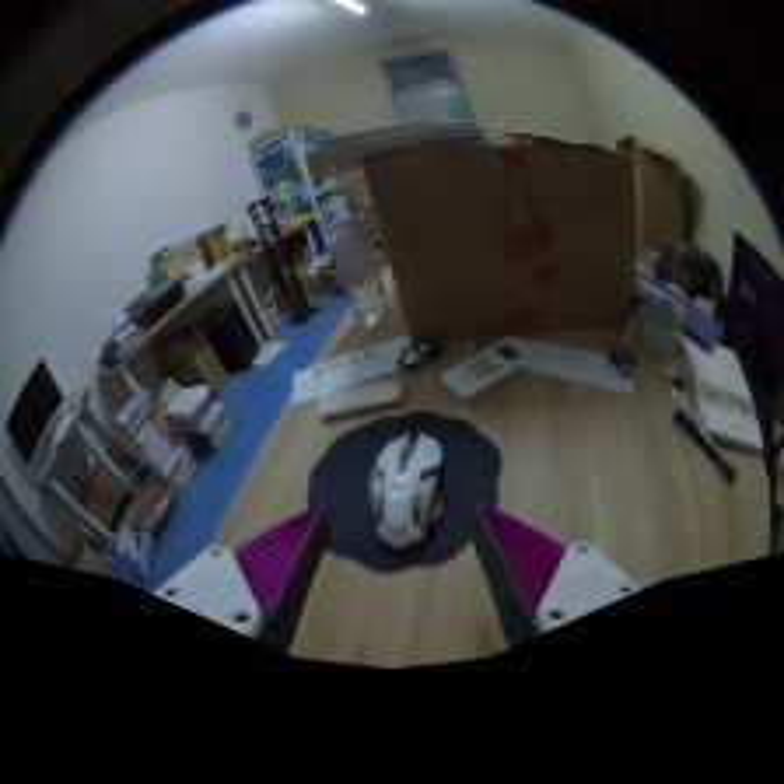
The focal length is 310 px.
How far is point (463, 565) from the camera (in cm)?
23.9
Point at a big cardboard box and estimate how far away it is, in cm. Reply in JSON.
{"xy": [519, 236], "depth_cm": 35.9}
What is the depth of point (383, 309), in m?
0.61
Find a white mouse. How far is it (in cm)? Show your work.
Location: (407, 474)
Edge pixels: (372, 491), (439, 491)
Apparent size = 439 - 372 = 67 px
Real size ≈ 6.2 cm
Distance = focal length · real size / apparent size = 310 · 6.2 / 67 = 28.7 cm
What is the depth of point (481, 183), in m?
0.32
